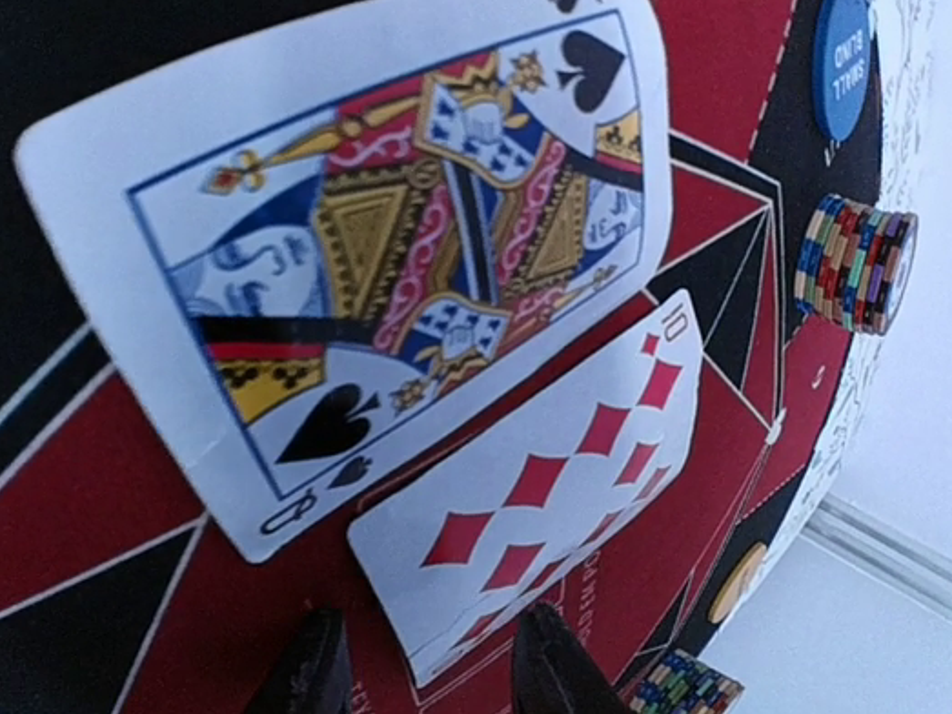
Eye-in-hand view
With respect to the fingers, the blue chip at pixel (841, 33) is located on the right.
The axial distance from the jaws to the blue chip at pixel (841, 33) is 9 cm.
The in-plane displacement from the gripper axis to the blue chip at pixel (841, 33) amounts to 11 cm to the right and 10 cm up.
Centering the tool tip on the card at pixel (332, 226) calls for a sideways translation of 1 cm to the left.
